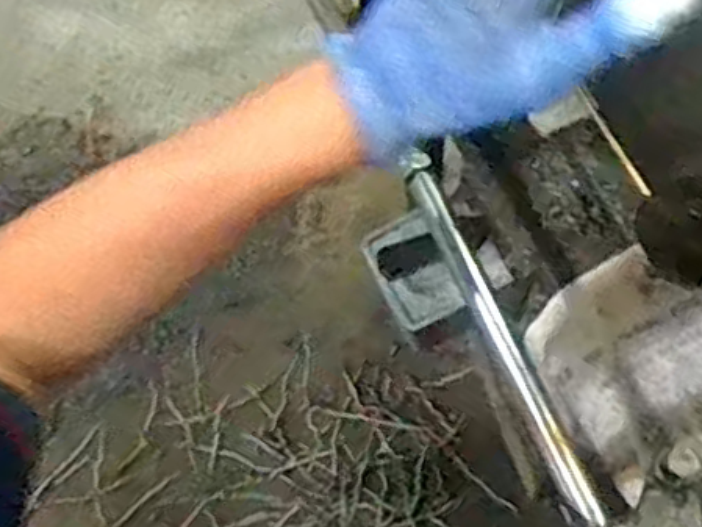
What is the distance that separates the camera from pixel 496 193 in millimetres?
714

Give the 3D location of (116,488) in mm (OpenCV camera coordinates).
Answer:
(-332, 319, 1328)

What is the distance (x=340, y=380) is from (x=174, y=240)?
993 mm

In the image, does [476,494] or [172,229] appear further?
[476,494]

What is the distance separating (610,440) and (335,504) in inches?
28.95

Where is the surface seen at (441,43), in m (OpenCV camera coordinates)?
(0.034, -0.083, 0.343)

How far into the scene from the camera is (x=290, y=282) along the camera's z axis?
142.4cm

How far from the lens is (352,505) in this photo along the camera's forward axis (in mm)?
1309

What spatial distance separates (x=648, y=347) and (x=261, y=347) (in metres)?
0.858

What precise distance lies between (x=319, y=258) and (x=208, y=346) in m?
0.214

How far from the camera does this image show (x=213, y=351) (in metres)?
1.404

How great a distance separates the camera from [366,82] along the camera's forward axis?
36.2cm

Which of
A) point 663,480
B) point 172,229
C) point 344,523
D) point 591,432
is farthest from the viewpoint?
point 344,523

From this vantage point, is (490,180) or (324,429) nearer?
(490,180)

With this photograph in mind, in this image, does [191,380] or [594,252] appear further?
[191,380]

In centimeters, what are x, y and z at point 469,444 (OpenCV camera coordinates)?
(17.2, 26.1, 132.9)

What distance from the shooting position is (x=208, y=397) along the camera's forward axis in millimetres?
1386

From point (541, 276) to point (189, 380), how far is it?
2.679ft

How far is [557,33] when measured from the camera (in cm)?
33.4

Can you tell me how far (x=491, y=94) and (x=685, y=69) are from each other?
0.300 m

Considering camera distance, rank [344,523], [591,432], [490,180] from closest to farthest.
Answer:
1. [591,432]
2. [490,180]
3. [344,523]

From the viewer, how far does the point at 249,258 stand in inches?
56.20

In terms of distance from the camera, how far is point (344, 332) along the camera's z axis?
1385mm
